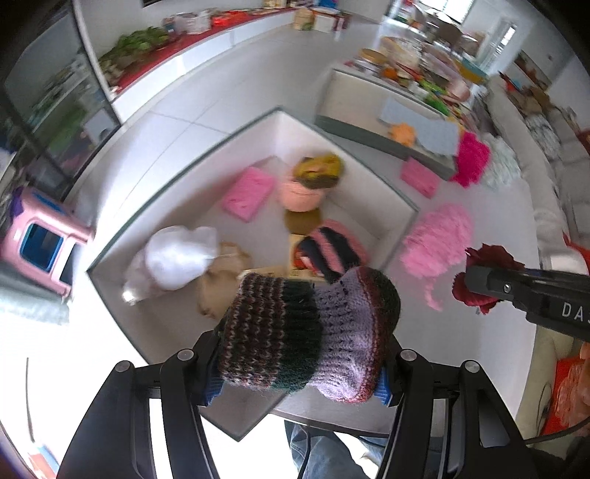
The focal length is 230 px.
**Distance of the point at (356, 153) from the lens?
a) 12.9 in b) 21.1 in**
a

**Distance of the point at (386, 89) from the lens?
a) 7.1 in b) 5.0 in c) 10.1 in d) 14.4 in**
d

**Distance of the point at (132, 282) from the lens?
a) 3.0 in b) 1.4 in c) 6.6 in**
c

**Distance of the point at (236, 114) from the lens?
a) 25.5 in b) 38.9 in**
b

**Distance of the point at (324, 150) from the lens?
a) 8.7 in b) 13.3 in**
a

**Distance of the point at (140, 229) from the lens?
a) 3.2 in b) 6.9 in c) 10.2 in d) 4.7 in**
b

